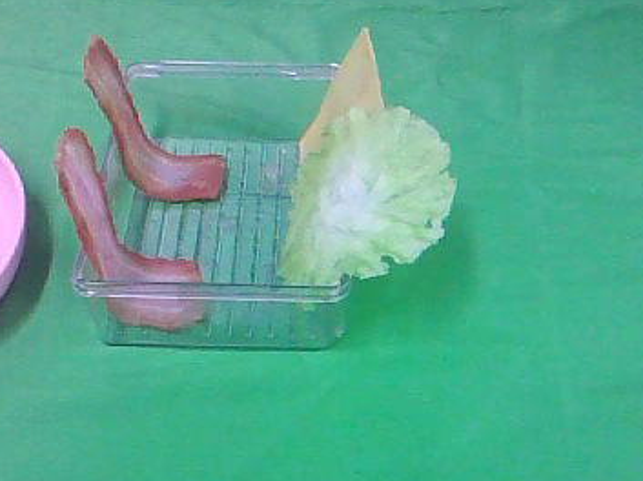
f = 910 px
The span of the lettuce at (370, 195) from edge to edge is 8.5 cm.
